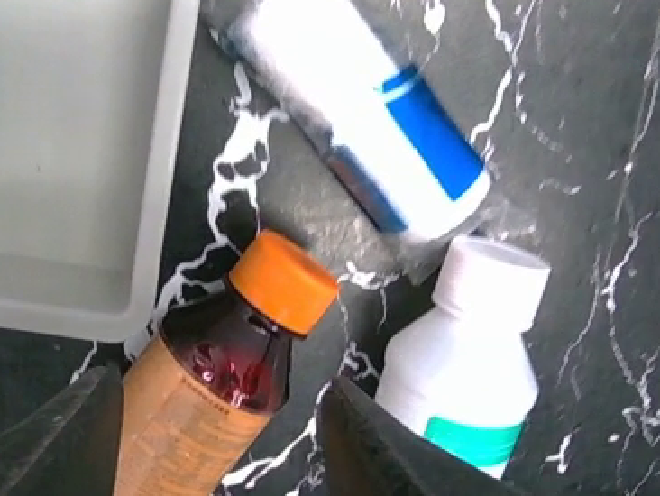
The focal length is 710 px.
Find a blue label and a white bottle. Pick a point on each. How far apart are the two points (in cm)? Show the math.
Blue label: at (449, 159), depth ≈ 18.8 cm
White bottle: at (458, 381), depth ≈ 19.9 cm
Difference in the image plane ≈ 6.1 cm
Depth difference = 19.9 - 18.8 = 1.1 cm
Distance = √(difference in the image plane² + depth difference²) = √(6.1² + 1.1²) = 6.2 cm
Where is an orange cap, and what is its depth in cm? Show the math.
Position in the image: (282, 282)
Edges: (244, 253), (323, 313)
Size in the image = √((323 - 244)² + (313 - 253)²) = 99 px
True size ≈ 2.7 cm
Distance = focal length · true size / size in the image = 710 · 2.7 / 99 = 19.4 cm
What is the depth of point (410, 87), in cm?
18.1
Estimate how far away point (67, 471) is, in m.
0.10
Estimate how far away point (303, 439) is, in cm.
25.1
